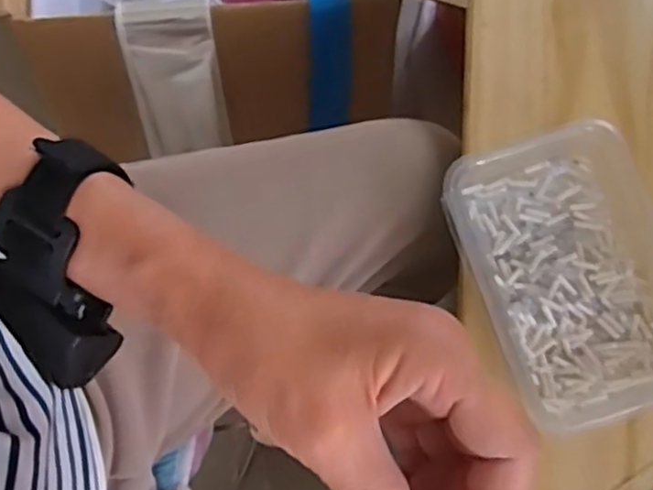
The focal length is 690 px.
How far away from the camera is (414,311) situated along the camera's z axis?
231 mm

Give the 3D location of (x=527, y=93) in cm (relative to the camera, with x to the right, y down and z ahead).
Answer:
(14.3, -10.8, 50.8)

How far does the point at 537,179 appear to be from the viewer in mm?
472

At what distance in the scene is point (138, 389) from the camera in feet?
1.408

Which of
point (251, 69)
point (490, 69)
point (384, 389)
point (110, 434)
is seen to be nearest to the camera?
point (384, 389)

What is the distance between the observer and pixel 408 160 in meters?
0.528

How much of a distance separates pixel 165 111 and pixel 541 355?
48.6 centimetres

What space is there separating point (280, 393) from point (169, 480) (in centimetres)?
32.9

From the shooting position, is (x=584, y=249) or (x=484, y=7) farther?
(x=484, y=7)

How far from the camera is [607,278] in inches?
17.69

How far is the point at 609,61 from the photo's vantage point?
1.684 feet

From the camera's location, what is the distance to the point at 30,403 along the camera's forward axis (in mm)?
338

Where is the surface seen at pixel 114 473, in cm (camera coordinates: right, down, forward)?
(-13.0, 14.0, 41.6)

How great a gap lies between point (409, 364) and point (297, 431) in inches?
1.66

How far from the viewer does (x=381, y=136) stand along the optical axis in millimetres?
534

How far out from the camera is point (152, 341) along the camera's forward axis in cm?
43.3

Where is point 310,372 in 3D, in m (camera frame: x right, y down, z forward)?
(-0.005, 0.042, 0.224)

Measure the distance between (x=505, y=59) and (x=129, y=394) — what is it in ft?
1.145

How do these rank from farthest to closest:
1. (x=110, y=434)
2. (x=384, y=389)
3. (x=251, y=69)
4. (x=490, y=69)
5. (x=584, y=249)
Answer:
1. (x=251, y=69)
2. (x=490, y=69)
3. (x=584, y=249)
4. (x=110, y=434)
5. (x=384, y=389)

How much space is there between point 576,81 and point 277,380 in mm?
382

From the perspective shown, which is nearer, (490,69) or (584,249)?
(584,249)

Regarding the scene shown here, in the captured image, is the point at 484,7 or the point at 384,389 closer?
the point at 384,389

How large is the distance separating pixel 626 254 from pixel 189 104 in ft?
1.555
